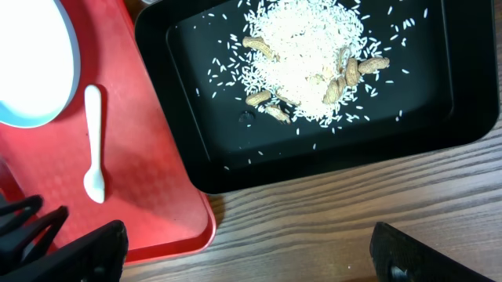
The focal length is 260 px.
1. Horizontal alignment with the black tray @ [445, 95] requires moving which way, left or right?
right
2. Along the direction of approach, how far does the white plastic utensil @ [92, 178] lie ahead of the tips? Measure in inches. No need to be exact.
8
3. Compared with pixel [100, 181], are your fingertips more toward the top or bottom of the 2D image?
bottom
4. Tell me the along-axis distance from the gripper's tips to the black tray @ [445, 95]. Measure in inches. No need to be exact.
6
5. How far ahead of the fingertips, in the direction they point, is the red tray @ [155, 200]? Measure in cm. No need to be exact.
19
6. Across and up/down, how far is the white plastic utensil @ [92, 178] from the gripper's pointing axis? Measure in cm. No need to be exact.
left 20, then down 11
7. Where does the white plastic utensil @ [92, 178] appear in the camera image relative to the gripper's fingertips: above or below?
above
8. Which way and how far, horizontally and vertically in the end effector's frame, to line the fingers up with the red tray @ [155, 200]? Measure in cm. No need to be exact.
left 12, then down 13
